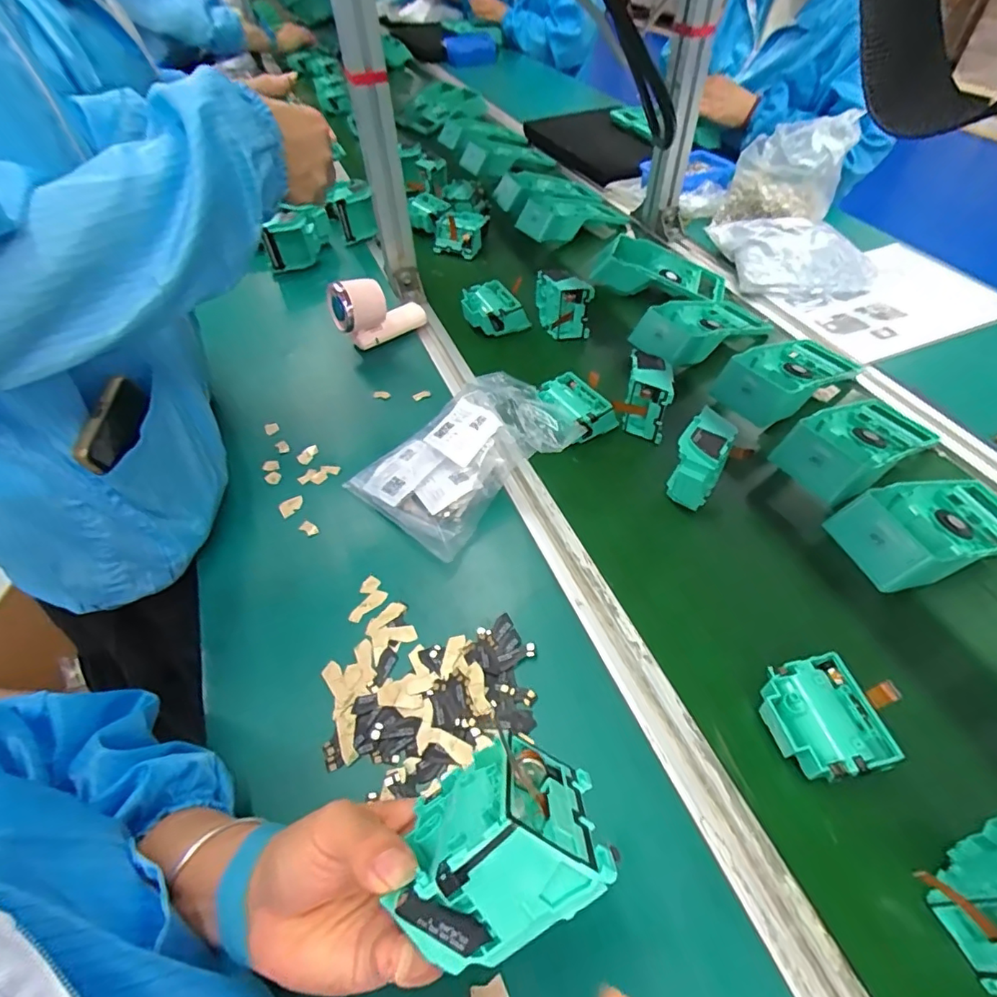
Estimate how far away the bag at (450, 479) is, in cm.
54.0
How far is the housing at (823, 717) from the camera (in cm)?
37.9
